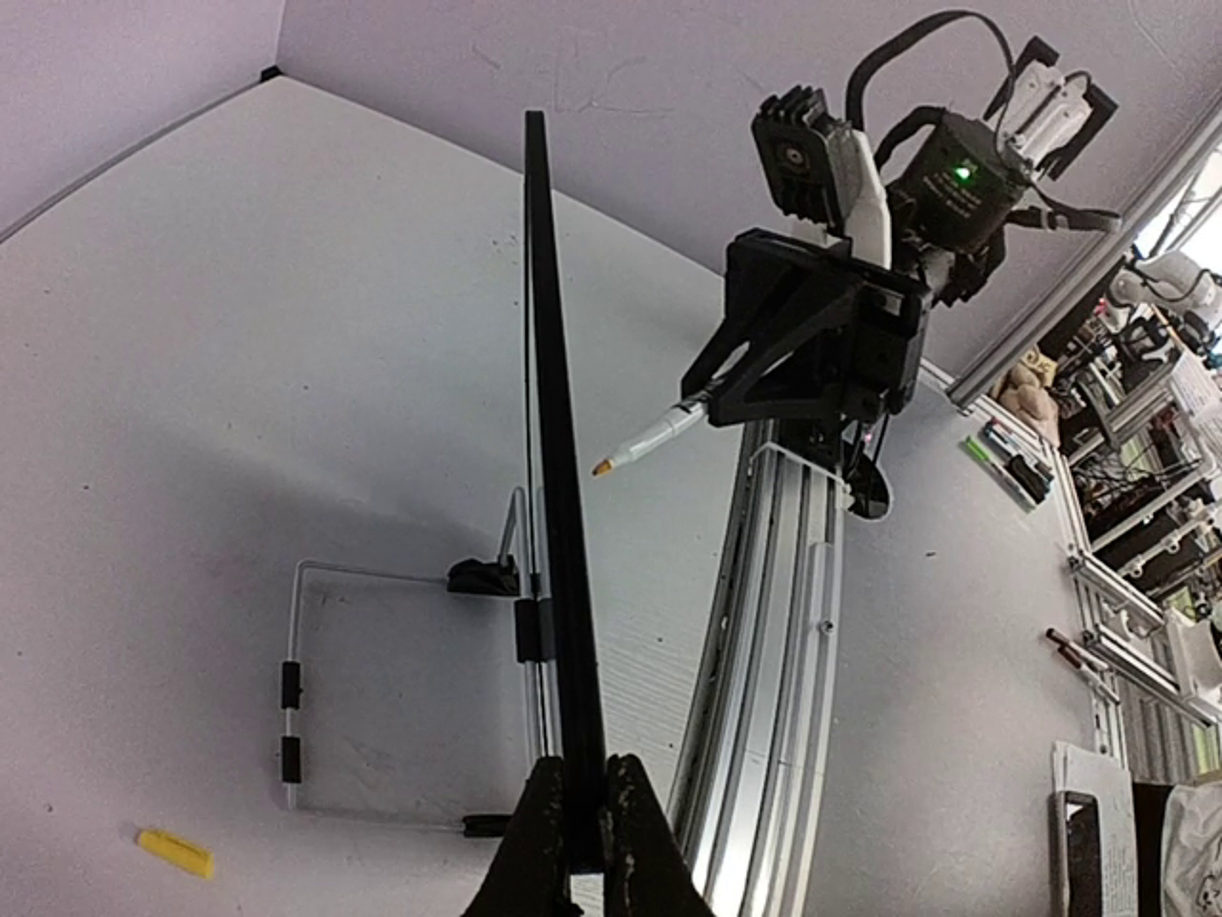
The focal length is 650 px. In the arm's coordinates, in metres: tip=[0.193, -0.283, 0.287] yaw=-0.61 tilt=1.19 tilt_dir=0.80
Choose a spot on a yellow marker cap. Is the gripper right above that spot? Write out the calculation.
Yellow marker cap: pixel (159, 841)
Spot straight below the gripper: (407, 860)
Error right in the image ~ -0.136 m
Error up in the image ~ -0.020 m, ignoring height (the point only appears above the landing spot because of the viewpoint)
Image right, in the arm's axes = (cos(yaw), sin(yaw)) = (cos(-0.61), sin(-0.61)) = (0.820, -0.573)
Image up, in the arm's axes = (-sin(yaw), cos(yaw)) = (0.573, 0.820)
Move = error right * image right + error up * image up = -0.136 * (0.820, -0.573) + (-0.020) * (0.573, 0.820) = (-0.123, 0.062) m
Target = tip + move = (0.193, -0.283) + (-0.123, 0.062) = (0.070, -0.221) m
Length of the move = sqrt((-0.123)**2 + 0.062**2) = 0.138 m
Lined up (within 0.02 m)? 0.138 >= 0.02, so no
